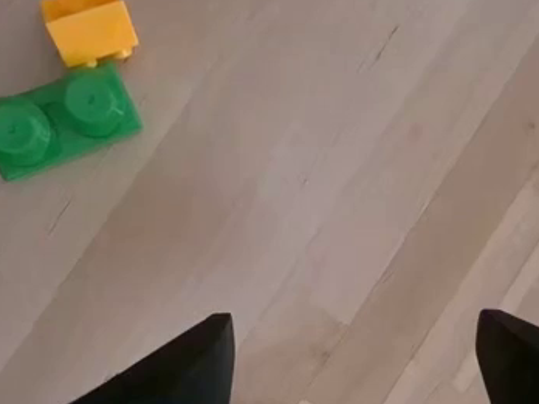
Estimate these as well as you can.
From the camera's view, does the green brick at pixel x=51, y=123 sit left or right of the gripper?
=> left
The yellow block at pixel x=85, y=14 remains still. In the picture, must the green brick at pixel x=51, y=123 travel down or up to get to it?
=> up
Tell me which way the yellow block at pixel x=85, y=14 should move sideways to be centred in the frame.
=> right
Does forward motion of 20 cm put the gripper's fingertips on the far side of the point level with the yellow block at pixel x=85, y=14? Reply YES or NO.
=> YES
